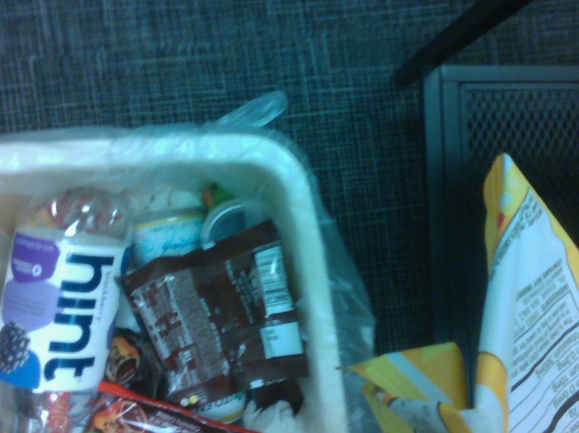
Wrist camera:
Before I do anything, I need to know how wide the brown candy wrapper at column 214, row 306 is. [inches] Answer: About 3.7 in
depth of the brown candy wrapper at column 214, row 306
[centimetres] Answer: About 39.8 cm
